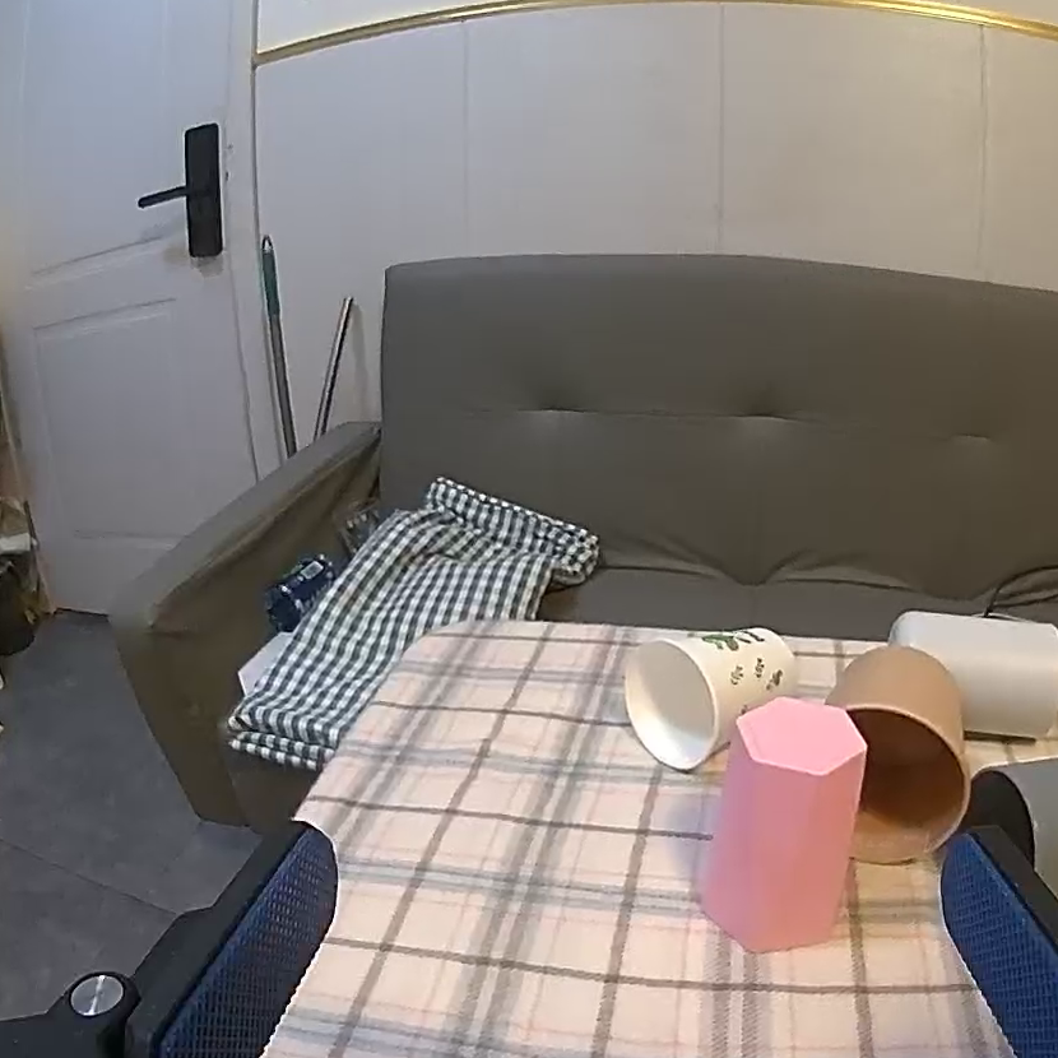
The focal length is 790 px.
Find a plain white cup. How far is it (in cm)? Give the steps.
Pixel: (690, 686)
Edges: (637, 734), (756, 628)
Apparent size = √((756 − 637)² + (734 − 628)²) = 159 px
True size ≈ 9.0 cm
Distance from the camera = focal length × true size / apparent size = 790 × 9.0 / 159 = 44.7 cm
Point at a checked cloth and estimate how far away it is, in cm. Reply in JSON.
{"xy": [471, 553], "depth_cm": 101.7}
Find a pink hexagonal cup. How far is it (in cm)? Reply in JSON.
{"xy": [775, 864], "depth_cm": 29.3}
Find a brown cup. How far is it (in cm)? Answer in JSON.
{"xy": [903, 697], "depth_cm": 33.9}
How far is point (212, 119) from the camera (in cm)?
105.6
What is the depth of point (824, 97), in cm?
93.3
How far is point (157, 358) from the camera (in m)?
1.292
